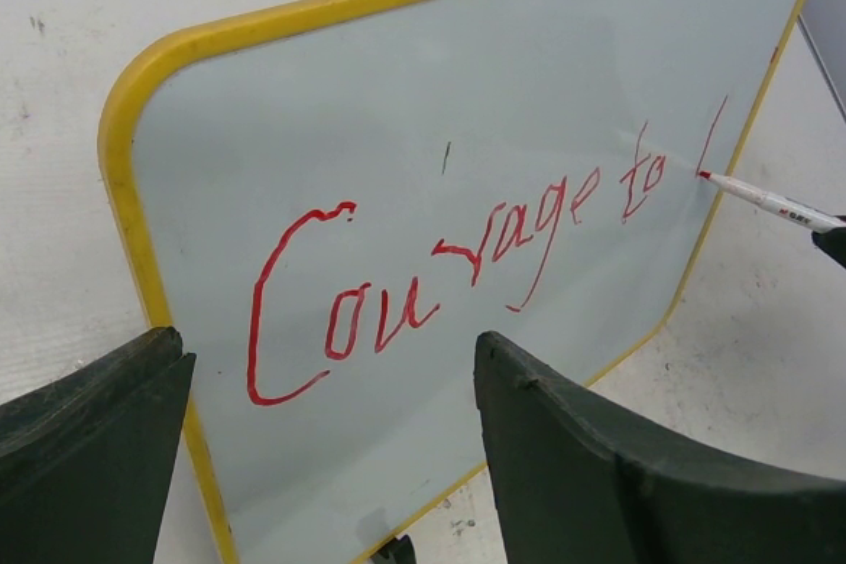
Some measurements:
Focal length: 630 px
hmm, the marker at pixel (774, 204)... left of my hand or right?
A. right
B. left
A
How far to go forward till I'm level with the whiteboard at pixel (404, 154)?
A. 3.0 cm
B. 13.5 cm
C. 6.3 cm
C
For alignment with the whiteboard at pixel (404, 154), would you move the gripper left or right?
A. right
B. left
A
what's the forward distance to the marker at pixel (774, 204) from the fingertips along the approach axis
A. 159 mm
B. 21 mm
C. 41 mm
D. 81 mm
A
